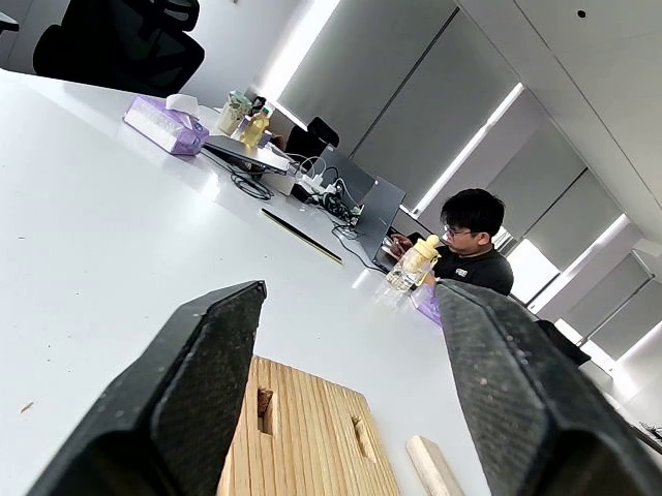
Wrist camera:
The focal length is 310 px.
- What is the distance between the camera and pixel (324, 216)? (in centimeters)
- 107.8 centimeters
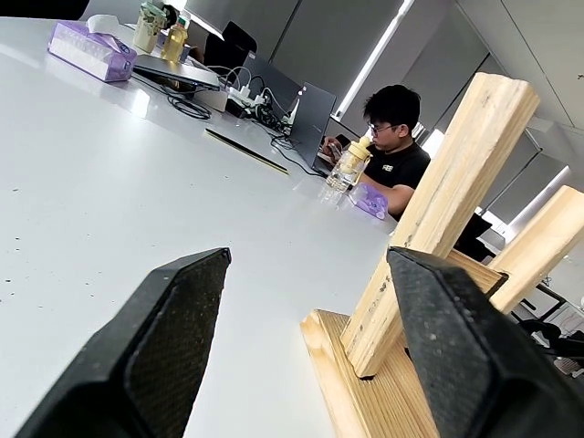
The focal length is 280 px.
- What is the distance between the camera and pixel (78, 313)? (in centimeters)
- 15.8 centimeters
